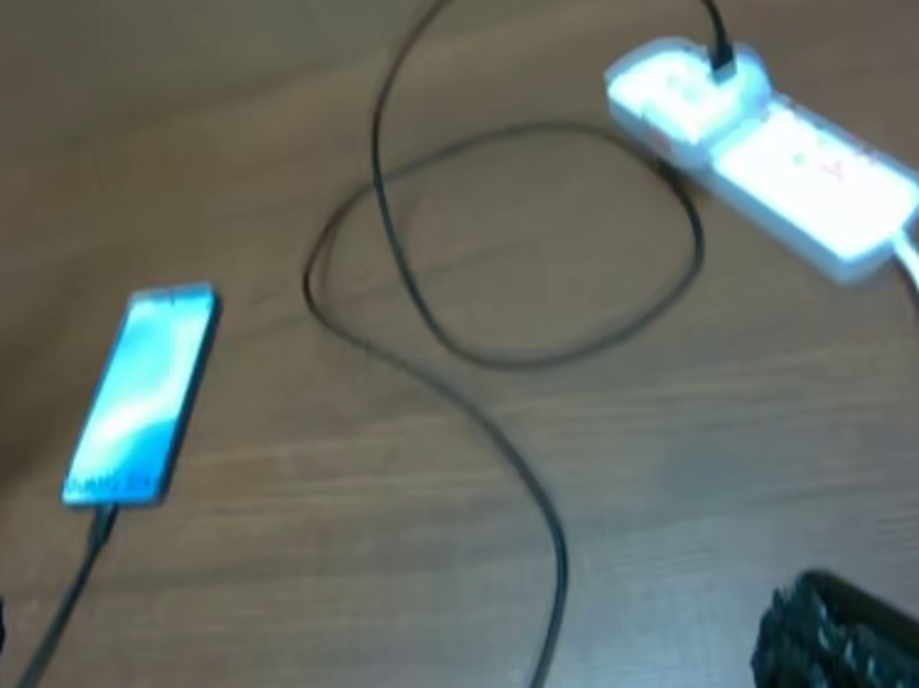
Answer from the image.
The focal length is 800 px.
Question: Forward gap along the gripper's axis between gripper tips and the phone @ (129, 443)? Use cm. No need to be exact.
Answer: About 35 centimetres.

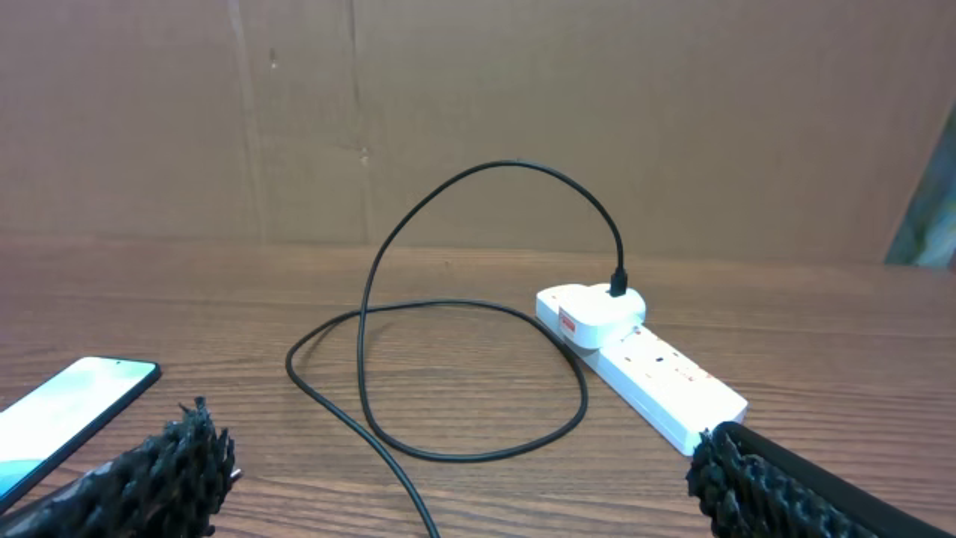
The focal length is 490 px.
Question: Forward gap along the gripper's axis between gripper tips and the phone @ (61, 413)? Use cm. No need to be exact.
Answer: About 20 centimetres.

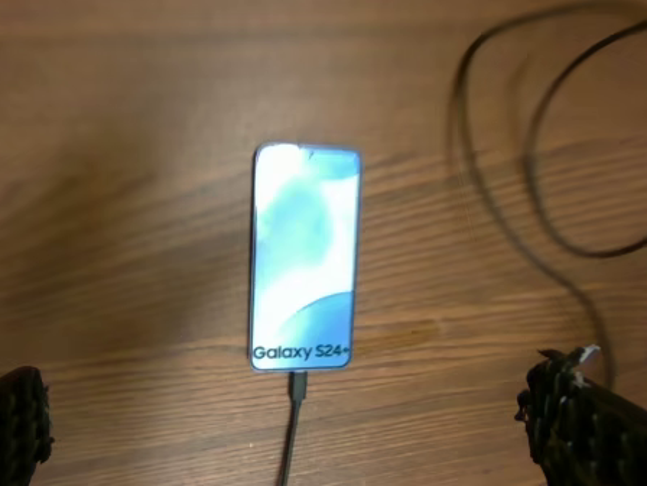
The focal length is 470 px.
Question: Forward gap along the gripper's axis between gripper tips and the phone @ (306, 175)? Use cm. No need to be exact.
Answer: About 24 centimetres.

